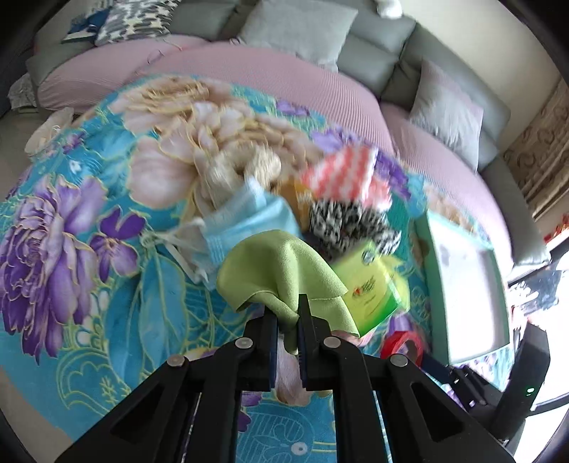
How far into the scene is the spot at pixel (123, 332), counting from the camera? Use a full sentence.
From the viewpoint of this photo, the spot at pixel (123, 332) is 5.2 in away.
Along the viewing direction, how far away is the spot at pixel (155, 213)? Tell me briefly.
The spot at pixel (155, 213) sits 7.3 in from the camera.
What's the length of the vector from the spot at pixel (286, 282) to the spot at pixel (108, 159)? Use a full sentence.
The estimated distance from the spot at pixel (108, 159) to the spot at pixel (286, 282) is 10.2 in.
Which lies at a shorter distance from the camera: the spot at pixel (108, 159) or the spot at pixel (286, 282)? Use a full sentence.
Looking at the spot at pixel (108, 159) and the spot at pixel (286, 282), the camera sits closer to the spot at pixel (286, 282).
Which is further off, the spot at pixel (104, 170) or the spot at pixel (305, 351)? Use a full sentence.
Of the two, the spot at pixel (104, 170) and the spot at pixel (305, 351), the farther is the spot at pixel (104, 170).
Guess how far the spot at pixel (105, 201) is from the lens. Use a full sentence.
The photo places the spot at pixel (105, 201) at a depth of 6.7 in.
